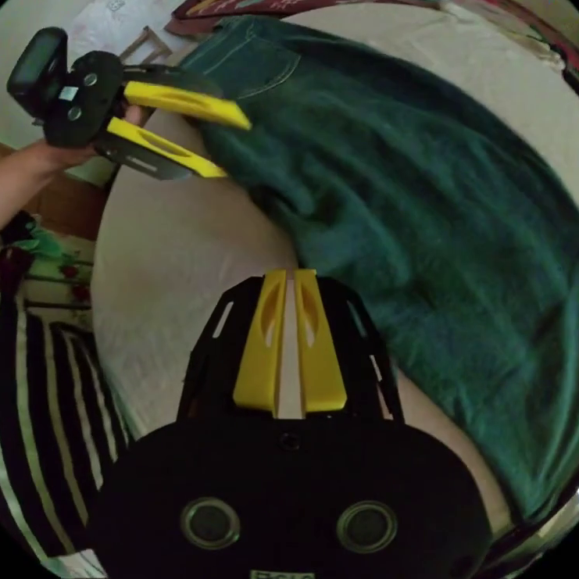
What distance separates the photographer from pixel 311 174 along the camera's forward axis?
185 mm

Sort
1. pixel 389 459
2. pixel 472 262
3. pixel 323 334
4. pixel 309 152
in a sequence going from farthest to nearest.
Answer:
1. pixel 309 152
2. pixel 472 262
3. pixel 323 334
4. pixel 389 459

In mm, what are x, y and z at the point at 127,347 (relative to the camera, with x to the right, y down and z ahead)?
(-231, 87, 260)

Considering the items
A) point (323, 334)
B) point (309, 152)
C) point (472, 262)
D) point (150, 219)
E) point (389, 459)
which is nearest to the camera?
point (389, 459)

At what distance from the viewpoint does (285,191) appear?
18.6cm

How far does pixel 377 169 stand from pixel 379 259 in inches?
3.35

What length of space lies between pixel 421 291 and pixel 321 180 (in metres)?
0.128

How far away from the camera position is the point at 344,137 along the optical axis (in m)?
0.177

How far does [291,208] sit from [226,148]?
11.3 cm

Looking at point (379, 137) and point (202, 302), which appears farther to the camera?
point (202, 302)

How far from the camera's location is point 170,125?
0.260m

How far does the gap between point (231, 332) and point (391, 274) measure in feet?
0.424

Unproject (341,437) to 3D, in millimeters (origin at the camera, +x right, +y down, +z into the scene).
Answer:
(13, 37, 48)

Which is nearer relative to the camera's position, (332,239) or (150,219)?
(332,239)

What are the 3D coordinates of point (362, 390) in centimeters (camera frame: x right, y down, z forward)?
(2.3, 3.2, 6.4)

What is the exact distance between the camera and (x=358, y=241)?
0.545ft

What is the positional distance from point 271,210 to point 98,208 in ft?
6.079

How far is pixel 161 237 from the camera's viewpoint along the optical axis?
0.245 m

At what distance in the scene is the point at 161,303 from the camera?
0.788 ft

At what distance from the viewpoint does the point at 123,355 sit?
0.264 metres

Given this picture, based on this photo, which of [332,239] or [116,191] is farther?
[116,191]

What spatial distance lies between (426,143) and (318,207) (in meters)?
0.127

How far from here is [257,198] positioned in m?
0.202
